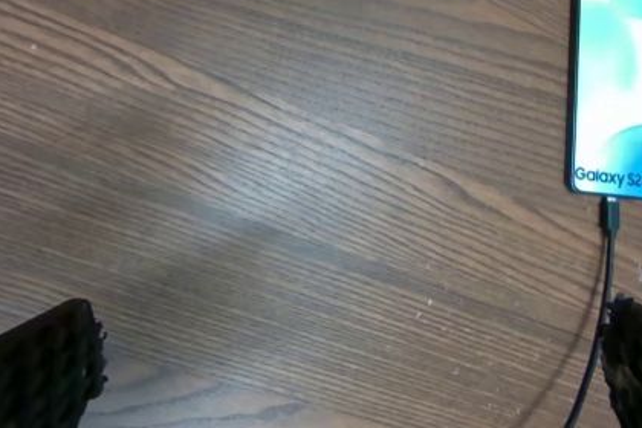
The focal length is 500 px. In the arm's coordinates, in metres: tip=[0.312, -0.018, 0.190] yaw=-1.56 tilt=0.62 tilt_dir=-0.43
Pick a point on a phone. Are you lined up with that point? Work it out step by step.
Phone: at (616, 89)
Spot straight below the gripper: (234, 244)
Gap right in the picture ~ 0.269 m
Gap up in the picture ~ 0.109 m
Picture right, in the arm's axes = (cos(yaw), sin(yaw)) = (cos(-1.56), sin(-1.56)) = (0.011, -1.000)
Picture up, in the arm's axes = (-sin(yaw), cos(yaw)) = (1.000, 0.011)
Move = gap right * picture right + gap up * picture up = 0.269 * (0.011, -1.000) + 0.109 * (1.000, 0.011) = (0.112, -0.268) m
New position = tip + move = (0.312, -0.018) + (0.112, -0.268) = (0.424, -0.286) m
Distance to move = sqrt(0.112**2 + (-0.268)**2) = 0.290 m
Lined up (within 0.02 m)? 0.290 >= 0.02, so no
